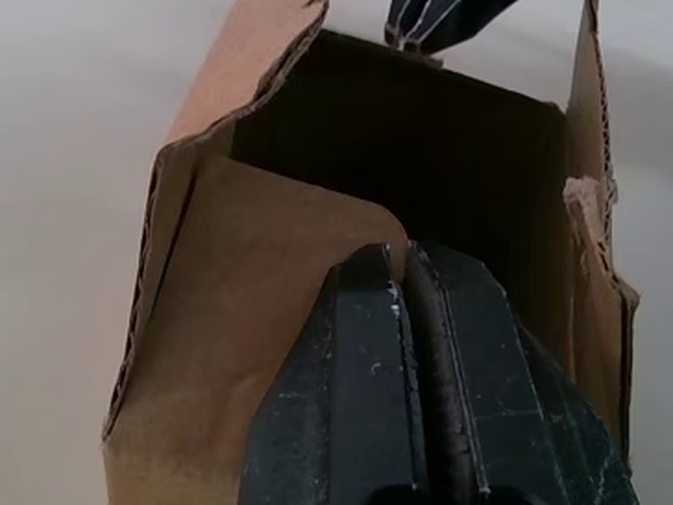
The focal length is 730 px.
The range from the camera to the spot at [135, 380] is 0.094 m.
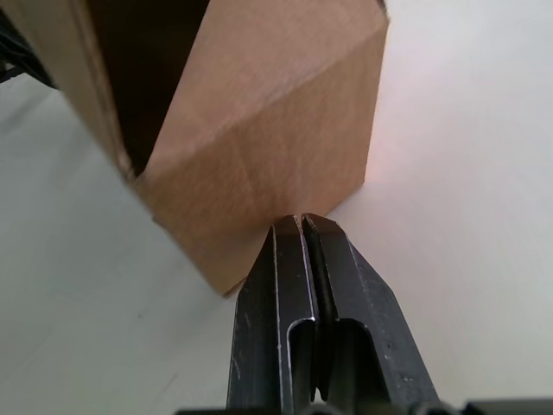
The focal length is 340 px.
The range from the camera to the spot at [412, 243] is 0.110 m.
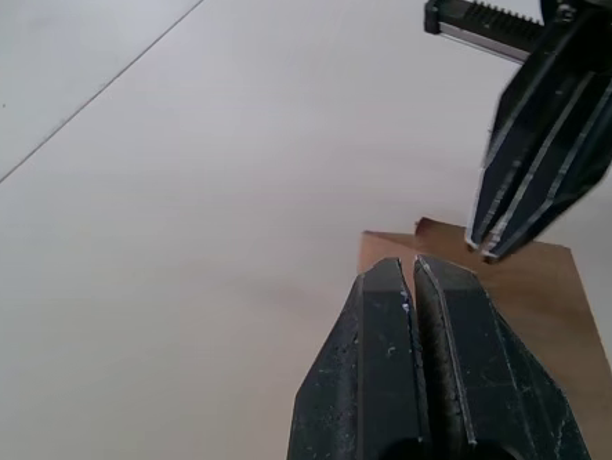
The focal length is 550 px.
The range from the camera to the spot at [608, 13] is 0.129 m.
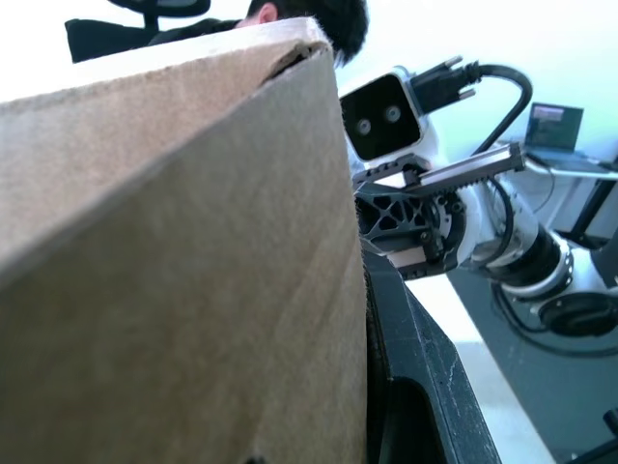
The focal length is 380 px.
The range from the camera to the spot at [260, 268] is 0.053 m.
